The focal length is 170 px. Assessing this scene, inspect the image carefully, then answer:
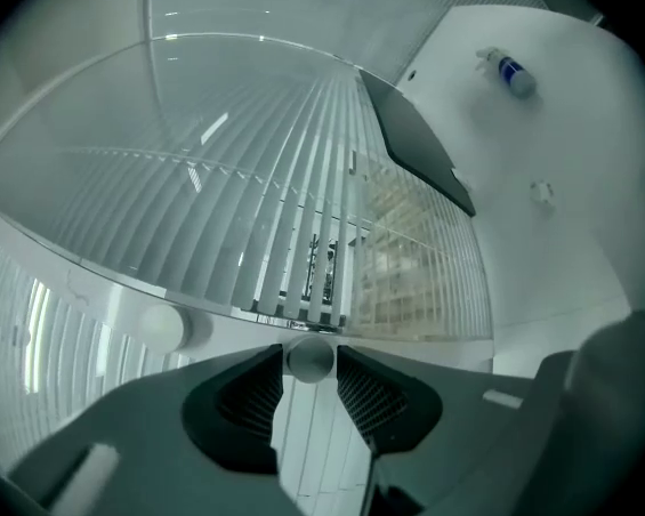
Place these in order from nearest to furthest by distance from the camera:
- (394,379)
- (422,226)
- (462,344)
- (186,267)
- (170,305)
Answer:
(394,379)
(170,305)
(186,267)
(462,344)
(422,226)

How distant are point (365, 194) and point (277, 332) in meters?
0.188

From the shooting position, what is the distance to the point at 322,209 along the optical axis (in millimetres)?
178

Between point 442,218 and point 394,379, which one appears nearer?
point 394,379

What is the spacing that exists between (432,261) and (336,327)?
6.56 inches

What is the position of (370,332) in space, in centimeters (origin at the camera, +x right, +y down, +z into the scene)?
(4.3, 6.6, 14.4)

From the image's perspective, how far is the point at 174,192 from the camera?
12.6cm

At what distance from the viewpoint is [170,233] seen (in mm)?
114

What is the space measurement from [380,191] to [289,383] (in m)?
0.242

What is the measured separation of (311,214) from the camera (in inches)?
6.72

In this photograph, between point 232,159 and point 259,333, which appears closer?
point 259,333

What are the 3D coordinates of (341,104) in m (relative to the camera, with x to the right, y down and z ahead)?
(0.048, -0.340, 0.311)

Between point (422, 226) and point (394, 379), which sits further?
point (422, 226)

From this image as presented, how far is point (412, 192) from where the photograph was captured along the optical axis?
0.840 feet

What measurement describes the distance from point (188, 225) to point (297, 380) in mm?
152

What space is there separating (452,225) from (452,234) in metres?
0.023

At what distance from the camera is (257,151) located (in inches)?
7.05

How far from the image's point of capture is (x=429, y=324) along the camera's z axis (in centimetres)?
17.5

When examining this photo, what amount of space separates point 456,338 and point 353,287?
0.550ft

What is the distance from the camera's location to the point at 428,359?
0.147m

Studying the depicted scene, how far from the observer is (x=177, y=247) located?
0.370ft

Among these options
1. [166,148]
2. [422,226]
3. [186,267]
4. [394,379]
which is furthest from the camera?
[422,226]

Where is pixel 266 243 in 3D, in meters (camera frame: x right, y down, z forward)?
(-0.048, -0.012, 0.143)
